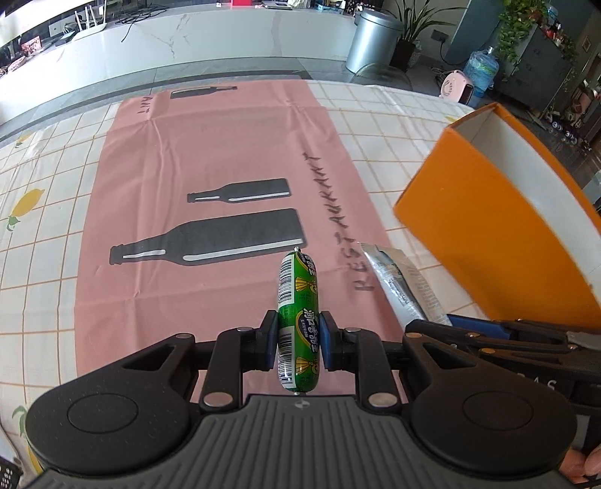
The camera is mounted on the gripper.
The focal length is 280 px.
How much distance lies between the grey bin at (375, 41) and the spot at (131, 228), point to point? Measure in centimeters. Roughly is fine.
My estimate is 159 cm.
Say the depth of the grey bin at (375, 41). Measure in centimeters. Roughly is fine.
119 cm.
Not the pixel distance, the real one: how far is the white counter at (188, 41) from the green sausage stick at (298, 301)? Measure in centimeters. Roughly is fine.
It's about 158 cm.
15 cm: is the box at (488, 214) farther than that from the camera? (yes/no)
yes
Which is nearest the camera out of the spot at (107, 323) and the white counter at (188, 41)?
The spot at (107, 323), it seems.
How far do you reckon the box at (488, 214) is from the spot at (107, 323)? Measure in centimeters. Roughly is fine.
Around 32 cm.
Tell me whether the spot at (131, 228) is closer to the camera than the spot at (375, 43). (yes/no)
yes
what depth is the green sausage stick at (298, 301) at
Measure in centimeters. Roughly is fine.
The depth is 15 cm.
